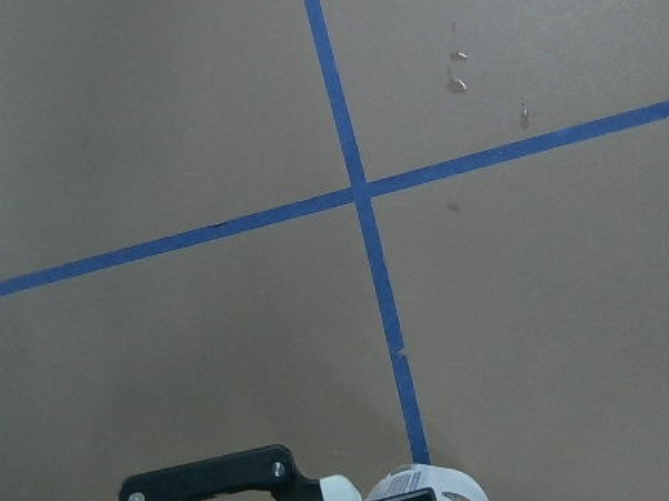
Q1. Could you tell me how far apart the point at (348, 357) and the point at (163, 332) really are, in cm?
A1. Roughly 12.2 cm.

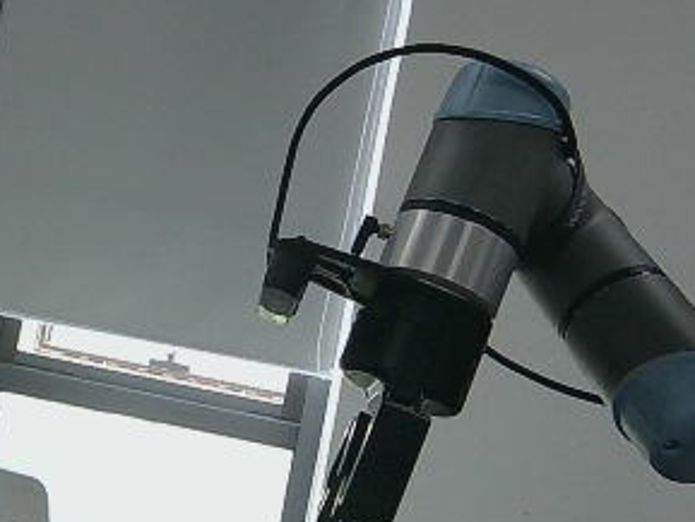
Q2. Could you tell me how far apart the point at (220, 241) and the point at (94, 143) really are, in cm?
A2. Roughly 37.6 cm.

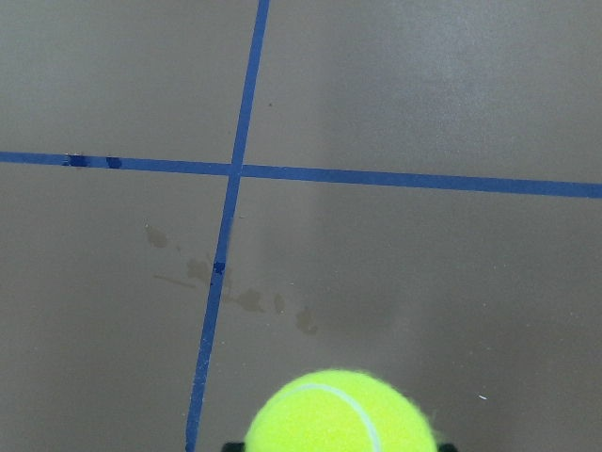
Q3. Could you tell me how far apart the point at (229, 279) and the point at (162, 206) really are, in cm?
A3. Roughly 8.7 cm.

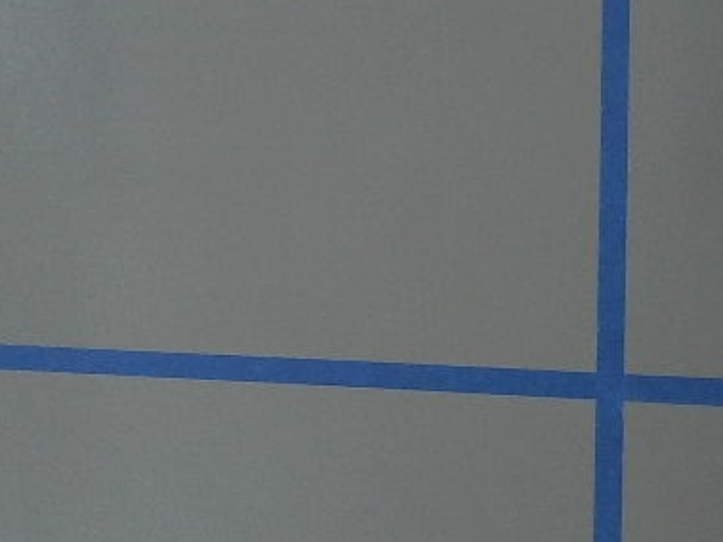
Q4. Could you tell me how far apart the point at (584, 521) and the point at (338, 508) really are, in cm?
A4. Roughly 9.2 cm.

